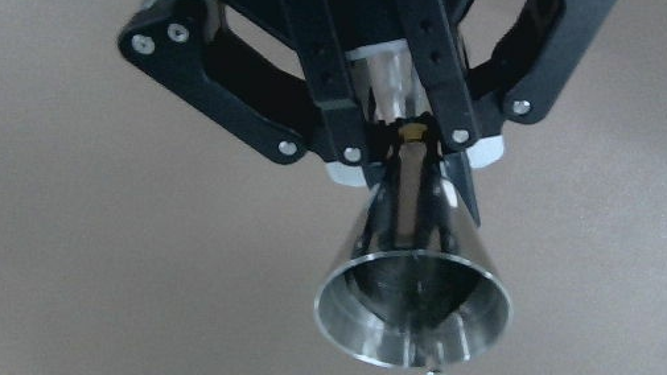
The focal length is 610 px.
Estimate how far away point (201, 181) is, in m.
0.375
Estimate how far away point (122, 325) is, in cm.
41.2
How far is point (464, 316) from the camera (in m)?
0.176
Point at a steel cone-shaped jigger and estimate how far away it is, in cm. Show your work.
Position in the image: (414, 295)
Edges: (353, 229), (509, 315)
Apparent size = √((509 − 353)² + (315 − 229)²) = 178 px
Actual size ≈ 5.0 cm
Distance from the camera = focal length × actual size ÷ apparent size = 610 × 5.0 ÷ 178 = 17.1 cm
